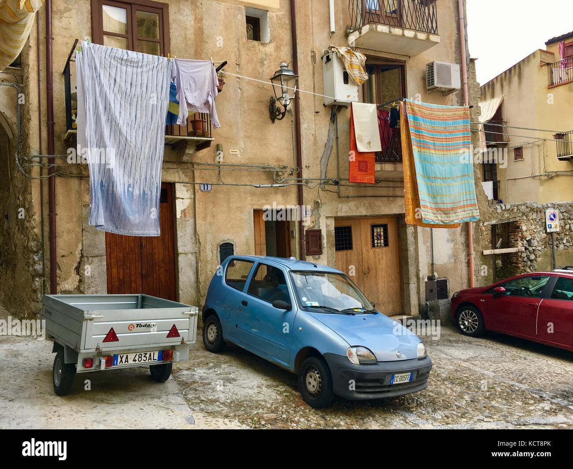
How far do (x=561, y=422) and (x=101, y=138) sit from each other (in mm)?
7700

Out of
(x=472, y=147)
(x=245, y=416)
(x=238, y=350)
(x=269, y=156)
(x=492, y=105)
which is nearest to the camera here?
(x=245, y=416)

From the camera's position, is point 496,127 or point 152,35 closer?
point 152,35

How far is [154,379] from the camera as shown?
21.5 feet

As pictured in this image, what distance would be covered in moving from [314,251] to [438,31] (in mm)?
6945

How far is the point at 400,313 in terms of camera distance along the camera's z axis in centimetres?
1238

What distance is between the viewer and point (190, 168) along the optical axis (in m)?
9.83

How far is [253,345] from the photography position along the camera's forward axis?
714cm

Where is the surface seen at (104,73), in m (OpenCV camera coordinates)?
(-2.94, -2.61, 7.97)

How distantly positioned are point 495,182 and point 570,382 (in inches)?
792

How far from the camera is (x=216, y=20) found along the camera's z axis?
10.2 metres

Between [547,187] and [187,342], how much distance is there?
2178 cm

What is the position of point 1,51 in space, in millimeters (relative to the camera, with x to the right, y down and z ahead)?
(-3365, -2162, 5805)

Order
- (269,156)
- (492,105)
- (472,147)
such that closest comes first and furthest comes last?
(269,156)
(472,147)
(492,105)

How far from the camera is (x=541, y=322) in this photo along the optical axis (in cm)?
917

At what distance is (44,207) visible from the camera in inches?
336

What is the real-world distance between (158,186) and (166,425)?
427cm

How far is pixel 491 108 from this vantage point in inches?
984

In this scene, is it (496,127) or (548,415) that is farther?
(496,127)

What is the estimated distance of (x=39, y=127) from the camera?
27.9 ft

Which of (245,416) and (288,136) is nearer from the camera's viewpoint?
(245,416)

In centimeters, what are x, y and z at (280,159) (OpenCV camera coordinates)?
(-13, -165, 1080)

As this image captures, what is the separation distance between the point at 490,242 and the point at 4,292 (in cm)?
1266
